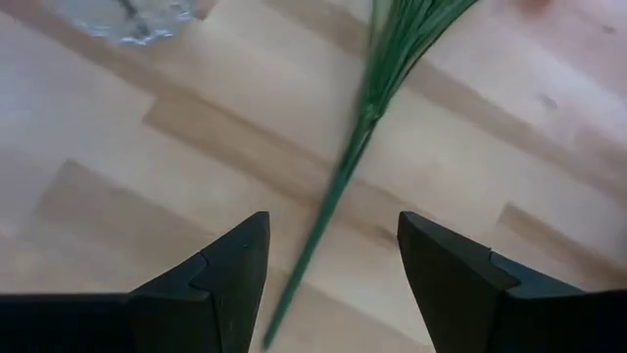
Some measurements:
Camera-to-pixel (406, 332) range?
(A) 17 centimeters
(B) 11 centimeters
A
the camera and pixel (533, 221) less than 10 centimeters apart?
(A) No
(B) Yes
A
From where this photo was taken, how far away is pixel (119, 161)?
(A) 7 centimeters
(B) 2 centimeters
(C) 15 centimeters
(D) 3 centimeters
C
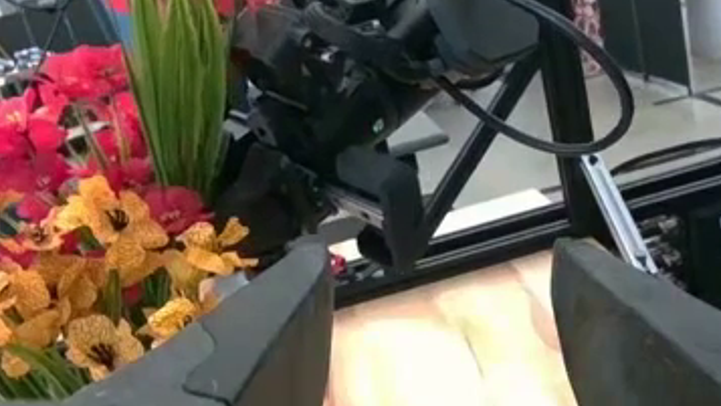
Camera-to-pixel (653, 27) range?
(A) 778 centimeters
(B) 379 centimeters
B
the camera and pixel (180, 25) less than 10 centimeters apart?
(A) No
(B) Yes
A
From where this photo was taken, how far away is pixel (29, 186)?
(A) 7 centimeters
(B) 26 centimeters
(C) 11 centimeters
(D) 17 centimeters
B
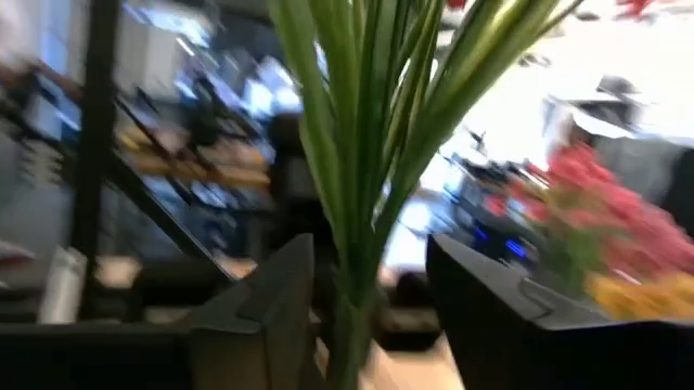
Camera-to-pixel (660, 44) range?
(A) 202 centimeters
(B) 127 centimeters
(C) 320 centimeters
C
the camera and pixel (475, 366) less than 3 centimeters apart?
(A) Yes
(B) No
B
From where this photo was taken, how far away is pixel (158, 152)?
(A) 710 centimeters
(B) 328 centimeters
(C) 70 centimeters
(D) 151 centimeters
D
